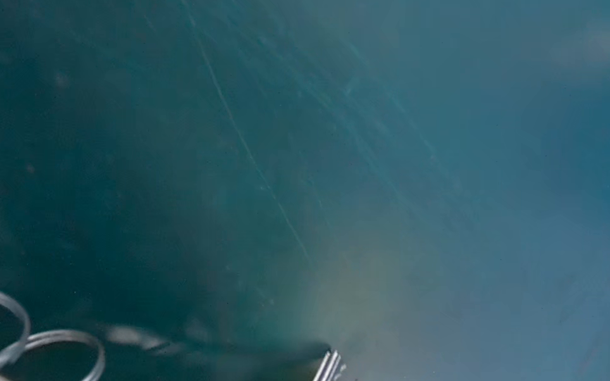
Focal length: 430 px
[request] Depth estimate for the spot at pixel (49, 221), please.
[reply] 3.5 inches
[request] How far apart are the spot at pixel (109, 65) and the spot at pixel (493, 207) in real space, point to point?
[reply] 5.6 inches
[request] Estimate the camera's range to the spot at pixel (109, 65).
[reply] 3.6 inches
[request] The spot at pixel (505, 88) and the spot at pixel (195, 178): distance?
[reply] 4.5 inches
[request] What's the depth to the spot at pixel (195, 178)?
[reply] 4.1 inches
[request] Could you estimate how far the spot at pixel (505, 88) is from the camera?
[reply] 6.2 inches
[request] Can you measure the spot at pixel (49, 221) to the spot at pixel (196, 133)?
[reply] 1.5 inches
